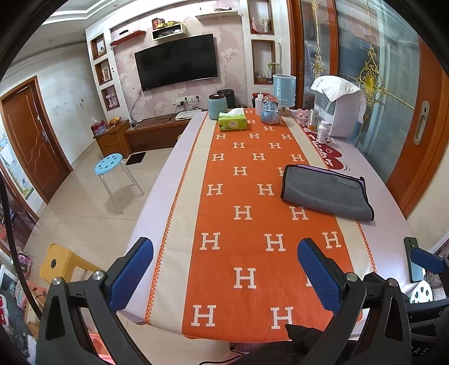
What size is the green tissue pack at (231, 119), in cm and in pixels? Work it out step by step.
Actual span ≈ 13.6 cm
Endpoints: (217, 120), (246, 118)
Span in pixels = sqrt((246 - 217)^2 + (120 - 118)^2) = 29 px
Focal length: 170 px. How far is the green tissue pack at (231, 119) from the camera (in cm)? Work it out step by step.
Distance = focal length * actual span / span in pixels = 170 * 13.6 / 29 = 79.7 cm
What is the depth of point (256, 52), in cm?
165.9
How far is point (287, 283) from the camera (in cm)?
29.9
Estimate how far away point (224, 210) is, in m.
0.459
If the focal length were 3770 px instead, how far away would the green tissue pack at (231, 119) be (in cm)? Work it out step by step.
Distance = focal length * actual span / span in pixels = 3770 * 13.6 / 29 = 1768.0 cm
